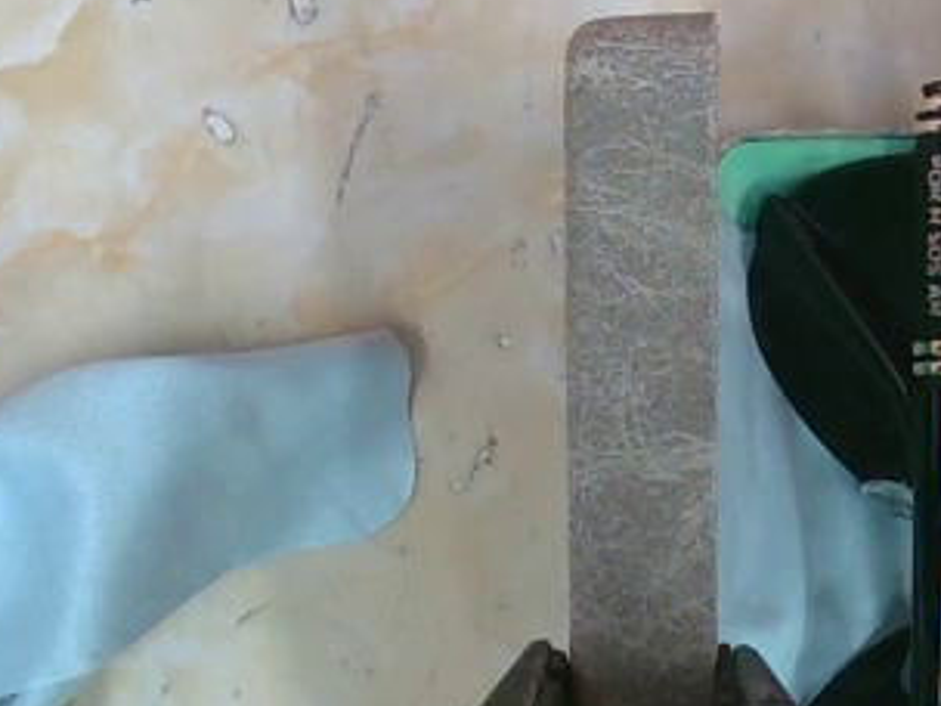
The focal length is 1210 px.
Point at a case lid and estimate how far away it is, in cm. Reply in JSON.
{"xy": [642, 335], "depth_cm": 13.1}
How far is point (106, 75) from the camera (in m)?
0.192
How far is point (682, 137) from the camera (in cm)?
12.8
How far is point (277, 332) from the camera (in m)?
0.200
